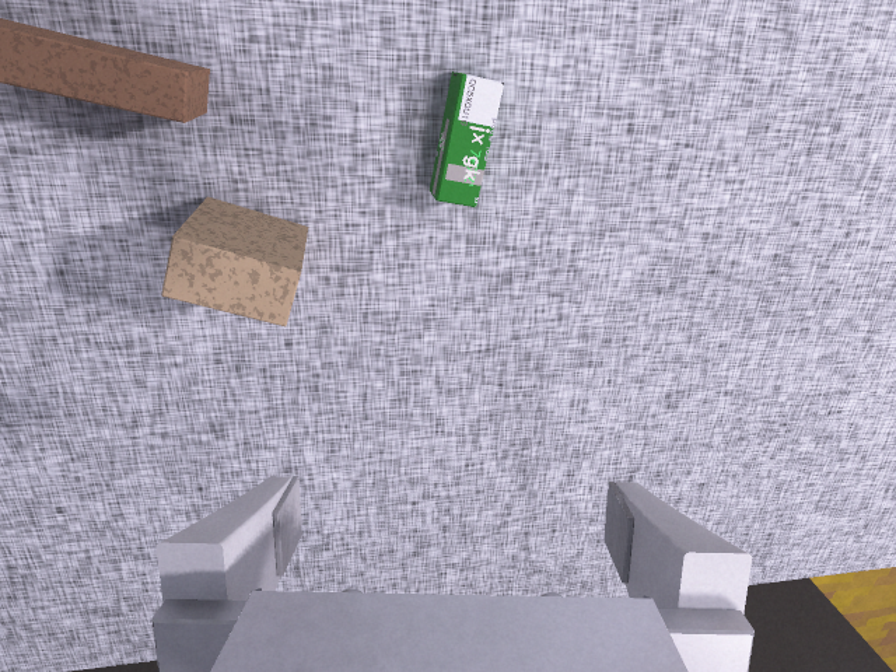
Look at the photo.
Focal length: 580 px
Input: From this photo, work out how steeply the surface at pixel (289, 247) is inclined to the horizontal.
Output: roughly 90°
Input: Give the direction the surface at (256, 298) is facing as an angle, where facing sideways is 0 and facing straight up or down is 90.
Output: roughly 90°
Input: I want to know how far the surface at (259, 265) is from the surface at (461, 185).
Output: roughly 11.2cm
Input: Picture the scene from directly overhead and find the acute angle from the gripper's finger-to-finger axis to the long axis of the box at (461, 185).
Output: roughly 79°
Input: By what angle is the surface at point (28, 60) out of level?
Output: roughly 0°
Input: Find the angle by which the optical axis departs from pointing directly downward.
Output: roughly 28°
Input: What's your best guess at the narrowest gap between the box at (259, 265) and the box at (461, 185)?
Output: roughly 7.0cm
